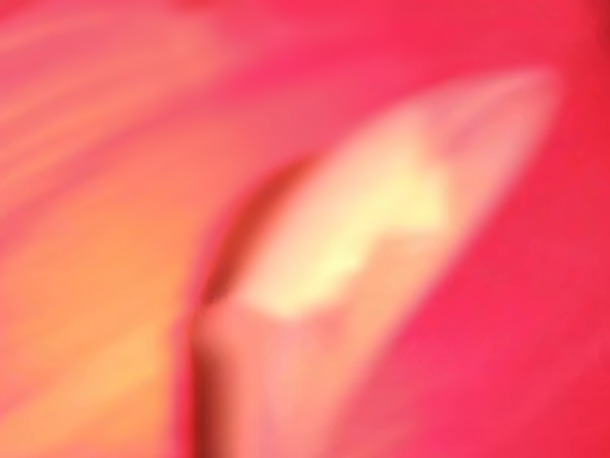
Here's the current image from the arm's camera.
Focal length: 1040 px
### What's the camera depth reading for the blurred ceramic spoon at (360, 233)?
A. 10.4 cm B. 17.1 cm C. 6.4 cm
B.

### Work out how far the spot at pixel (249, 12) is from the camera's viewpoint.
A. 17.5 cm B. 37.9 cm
A.

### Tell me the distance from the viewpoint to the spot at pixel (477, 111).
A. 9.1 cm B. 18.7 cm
B.

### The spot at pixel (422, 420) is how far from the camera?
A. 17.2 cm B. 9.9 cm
A.

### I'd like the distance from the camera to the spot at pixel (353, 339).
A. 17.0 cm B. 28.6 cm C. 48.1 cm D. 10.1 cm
A.

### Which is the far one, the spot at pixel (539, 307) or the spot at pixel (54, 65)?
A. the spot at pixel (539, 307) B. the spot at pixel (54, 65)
A.

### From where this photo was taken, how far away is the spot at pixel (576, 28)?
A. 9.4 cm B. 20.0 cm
B.

